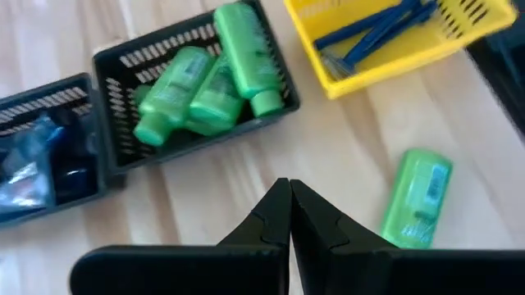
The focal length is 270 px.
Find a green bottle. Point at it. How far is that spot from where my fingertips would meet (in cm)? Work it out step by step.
Where the fingertips would meet: at (288, 197), depth ≈ 11.0 cm
Green bottle: at (241, 31), depth ≈ 22.0 cm
Forward = object depth − fingertip depth = 22.0 − 11.0 = 11.0 cm
Right of the fingertips ≈ -2.9 cm
Down from the fingertips ≈ -11.8 cm
Straight-line distance = √(forward² + right² + down²) = √(11.0² + (-2.9)² + (-11.8)²) = 16.4 cm
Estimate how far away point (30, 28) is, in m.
0.319
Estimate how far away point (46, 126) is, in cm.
22.3
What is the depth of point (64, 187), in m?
0.226
